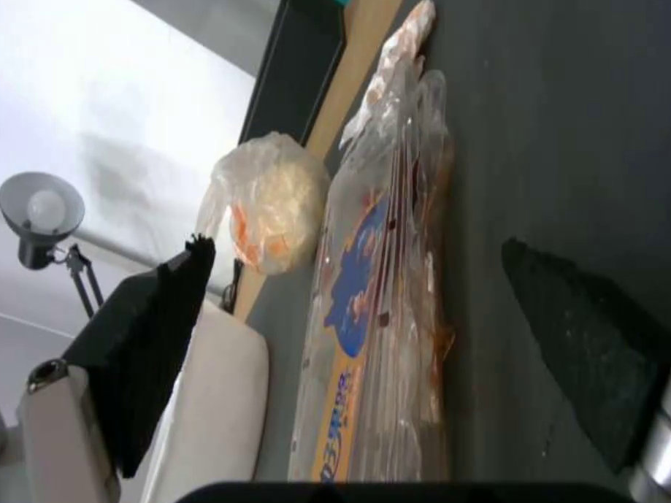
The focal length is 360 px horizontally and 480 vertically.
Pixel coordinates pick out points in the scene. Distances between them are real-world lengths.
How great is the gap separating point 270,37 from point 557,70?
0.437 meters

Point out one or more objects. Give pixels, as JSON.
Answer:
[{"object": "tray", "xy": [375, 331]}]

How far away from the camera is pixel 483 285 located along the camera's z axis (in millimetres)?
154

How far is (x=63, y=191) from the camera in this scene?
2.290ft

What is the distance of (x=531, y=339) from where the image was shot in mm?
128

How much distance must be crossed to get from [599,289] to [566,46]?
3.67 inches

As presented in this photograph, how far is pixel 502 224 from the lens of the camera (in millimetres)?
153

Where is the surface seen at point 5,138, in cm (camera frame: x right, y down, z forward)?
(-71.7, -18.5, 76.2)

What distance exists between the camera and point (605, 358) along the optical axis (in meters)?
0.083

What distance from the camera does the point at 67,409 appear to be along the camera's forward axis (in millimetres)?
65

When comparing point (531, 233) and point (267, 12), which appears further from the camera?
point (267, 12)

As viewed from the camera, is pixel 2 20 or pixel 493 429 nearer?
pixel 493 429

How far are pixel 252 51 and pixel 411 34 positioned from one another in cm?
52.5

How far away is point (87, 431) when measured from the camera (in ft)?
0.214

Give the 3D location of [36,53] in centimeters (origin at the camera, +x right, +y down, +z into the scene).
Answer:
(-55.1, -27.4, 64.6)

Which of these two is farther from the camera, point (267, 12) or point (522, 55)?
point (267, 12)

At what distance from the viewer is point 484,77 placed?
189 millimetres

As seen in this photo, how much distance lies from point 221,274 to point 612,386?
3.220ft
